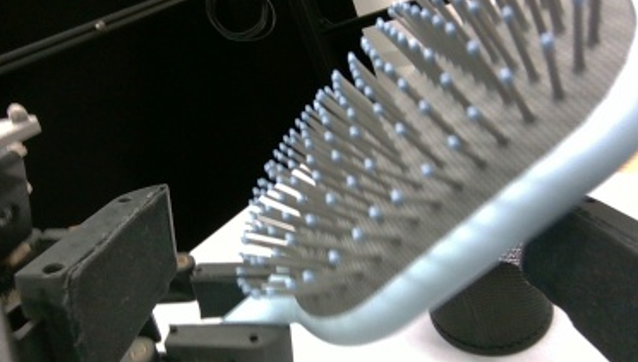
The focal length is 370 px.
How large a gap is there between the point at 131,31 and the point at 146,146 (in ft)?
1.246

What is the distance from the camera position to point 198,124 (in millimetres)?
1385

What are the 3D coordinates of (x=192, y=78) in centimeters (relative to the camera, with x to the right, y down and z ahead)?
(-46.2, -37.7, 134.9)

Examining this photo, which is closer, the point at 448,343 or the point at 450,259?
the point at 450,259

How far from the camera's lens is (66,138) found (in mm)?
1136

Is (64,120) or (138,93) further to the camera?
(138,93)

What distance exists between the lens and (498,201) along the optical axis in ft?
0.231

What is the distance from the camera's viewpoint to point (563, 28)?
0.075m

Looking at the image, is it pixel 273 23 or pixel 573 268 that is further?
pixel 273 23

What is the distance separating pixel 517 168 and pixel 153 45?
1.397 metres

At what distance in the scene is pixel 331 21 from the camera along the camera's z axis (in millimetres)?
1466

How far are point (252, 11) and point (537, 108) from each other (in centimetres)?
155.0

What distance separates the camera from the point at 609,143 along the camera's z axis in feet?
0.213

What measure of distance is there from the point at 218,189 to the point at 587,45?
1.470m

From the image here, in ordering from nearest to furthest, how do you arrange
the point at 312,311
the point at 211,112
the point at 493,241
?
the point at 493,241, the point at 312,311, the point at 211,112

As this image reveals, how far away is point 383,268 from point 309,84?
5.188ft

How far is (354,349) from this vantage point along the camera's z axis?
292 mm

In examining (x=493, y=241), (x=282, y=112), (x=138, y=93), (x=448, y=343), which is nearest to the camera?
(x=493, y=241)

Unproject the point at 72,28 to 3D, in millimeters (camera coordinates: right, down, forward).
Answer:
(-725, -450, 1070)

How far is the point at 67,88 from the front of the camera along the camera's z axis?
1.108 metres

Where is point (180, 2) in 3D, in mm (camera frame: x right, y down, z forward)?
(-464, -600, 1229)

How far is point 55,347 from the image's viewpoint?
2.37 inches

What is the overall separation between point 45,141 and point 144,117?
29.8 cm
